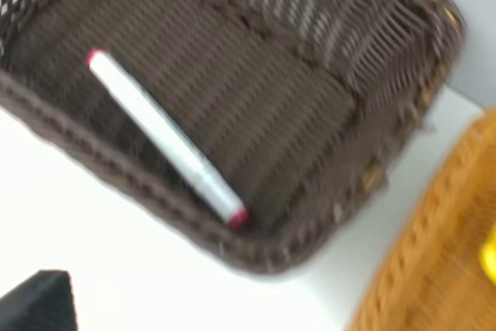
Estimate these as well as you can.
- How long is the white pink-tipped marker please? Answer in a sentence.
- The length of the white pink-tipped marker is about 0.164 metres.
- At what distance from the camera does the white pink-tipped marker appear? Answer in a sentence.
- The photo places the white pink-tipped marker at a depth of 0.391 metres.
